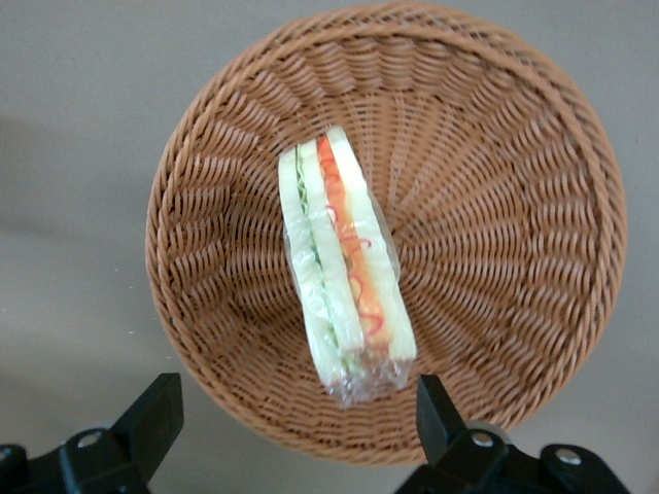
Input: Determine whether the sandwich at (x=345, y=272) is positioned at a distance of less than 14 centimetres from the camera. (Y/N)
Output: N.
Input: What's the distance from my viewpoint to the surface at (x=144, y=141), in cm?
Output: I'd say 28.4 centimetres.
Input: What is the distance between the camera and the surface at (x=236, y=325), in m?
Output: The camera is 0.297 metres from the surface at (x=236, y=325).
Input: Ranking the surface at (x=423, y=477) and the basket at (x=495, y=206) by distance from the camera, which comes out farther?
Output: The farther one is the basket at (x=495, y=206).
